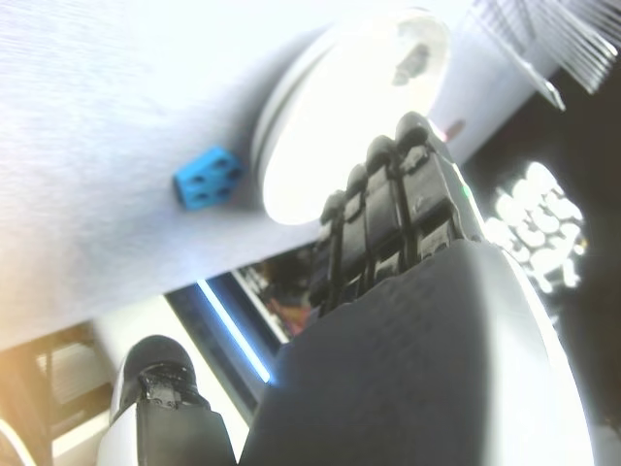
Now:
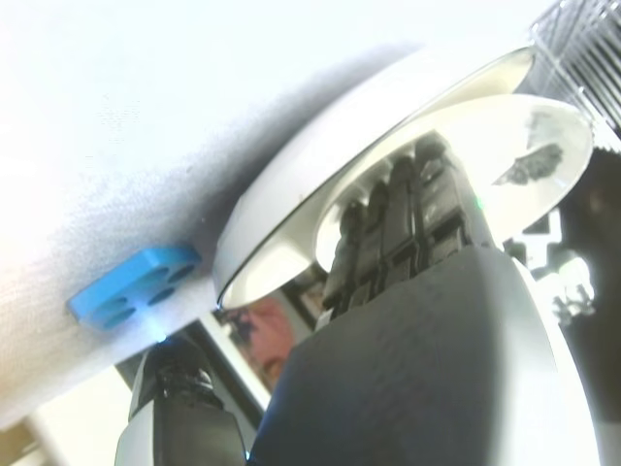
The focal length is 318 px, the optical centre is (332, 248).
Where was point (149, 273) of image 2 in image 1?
[216, 161]
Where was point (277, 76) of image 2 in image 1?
[278, 35]
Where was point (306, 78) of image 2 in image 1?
[294, 38]
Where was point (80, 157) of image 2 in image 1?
[195, 68]
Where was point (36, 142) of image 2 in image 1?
[182, 56]
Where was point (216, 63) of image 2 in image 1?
[250, 26]
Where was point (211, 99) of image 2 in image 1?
[247, 45]
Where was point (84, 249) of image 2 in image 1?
[187, 131]
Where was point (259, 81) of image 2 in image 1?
[269, 38]
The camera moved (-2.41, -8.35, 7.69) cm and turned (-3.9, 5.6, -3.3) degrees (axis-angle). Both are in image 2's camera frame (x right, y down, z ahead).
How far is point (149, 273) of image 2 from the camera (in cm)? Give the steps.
Same point in image 1: (216, 161)
Lens distortion: small
Corrected for the turn = (216, 161) rotated by (3.9, -5.6, 3.3) degrees = (183, 125)
Shift in y = 125 - 273 = -148 px
Pixels from centre = 125 - 248 = -123 px
Depth = (focal length * move down - pixels from centre * move ahead) / shift = (318 * (-8.35) - (-123) * 7.69) / (-148) = (-2655.3 - (-945.87)) / (-148) = -1709.43 / (-148) = 11.6 cm
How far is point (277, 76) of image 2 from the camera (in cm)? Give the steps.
Same point in image 1: (278, 35)
Lens distortion: small
Corrected for the turn = (278, 35) rotated by (3.9, -5.6, 3.3) degrees = (256, -7)
Shift in y = -7 - 76 = -83 px
Pixels from centre = -7 - 248 = -255 px
Depth = (focal length * move down - pixels from centre * move ahead) / shift = (318 * (-8.35) - (-255) * 7.69) / (-83) = (-2655.3 - (-1960.95)) / (-83) = -694.35 / (-83) = 8.4 cm
